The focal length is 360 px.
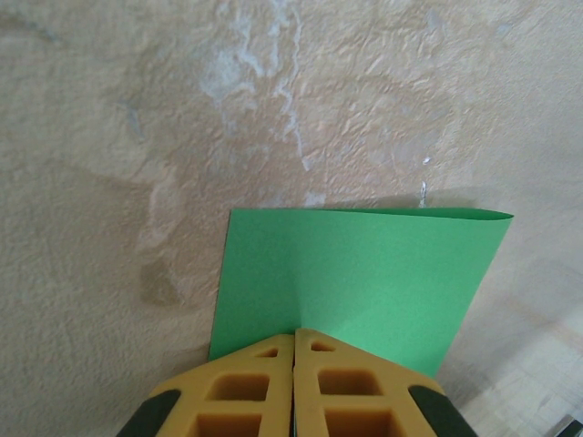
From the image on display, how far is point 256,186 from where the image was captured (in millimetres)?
69

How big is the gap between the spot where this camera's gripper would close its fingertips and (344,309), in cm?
1.7

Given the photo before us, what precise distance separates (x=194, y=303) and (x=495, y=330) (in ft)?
0.512

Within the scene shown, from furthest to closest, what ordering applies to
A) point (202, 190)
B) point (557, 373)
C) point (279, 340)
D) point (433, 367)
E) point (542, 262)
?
point (557, 373)
point (542, 262)
point (433, 367)
point (279, 340)
point (202, 190)

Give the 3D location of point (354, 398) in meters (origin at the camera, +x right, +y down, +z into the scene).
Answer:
(0.011, 0.031, 0.060)

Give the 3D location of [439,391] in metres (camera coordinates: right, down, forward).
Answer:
(0.027, 0.031, 0.062)

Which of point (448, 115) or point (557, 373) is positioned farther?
point (557, 373)

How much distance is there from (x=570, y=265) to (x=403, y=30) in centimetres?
18.6

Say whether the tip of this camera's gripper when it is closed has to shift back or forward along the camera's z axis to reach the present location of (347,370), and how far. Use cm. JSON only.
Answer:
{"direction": "back", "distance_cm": 2.2}

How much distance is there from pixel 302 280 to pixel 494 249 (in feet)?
0.253

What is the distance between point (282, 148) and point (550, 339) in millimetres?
250

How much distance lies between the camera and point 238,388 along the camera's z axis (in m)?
0.073

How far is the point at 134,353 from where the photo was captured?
0.226 feet

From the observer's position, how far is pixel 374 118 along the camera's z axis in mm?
78

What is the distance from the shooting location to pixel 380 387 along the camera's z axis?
0.210 feet

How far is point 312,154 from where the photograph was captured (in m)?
0.073

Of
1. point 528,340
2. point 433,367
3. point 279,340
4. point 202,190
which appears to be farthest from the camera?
point 528,340

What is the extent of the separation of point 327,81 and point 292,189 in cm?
2.2

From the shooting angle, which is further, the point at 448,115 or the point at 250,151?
the point at 448,115

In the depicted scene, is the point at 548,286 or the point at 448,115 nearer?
the point at 448,115

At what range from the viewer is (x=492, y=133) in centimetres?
10.3

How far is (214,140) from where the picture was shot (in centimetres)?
6.1

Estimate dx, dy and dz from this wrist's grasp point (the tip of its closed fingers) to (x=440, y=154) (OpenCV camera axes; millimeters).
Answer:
(40, -51, 0)

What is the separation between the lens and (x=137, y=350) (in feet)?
0.226

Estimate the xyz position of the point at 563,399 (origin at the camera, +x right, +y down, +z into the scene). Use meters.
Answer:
(0.264, 0.175, 0.337)

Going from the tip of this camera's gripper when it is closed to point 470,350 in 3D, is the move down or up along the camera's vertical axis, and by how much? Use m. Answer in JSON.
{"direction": "down", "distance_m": 0.027}

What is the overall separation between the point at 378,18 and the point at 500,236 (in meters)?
0.087
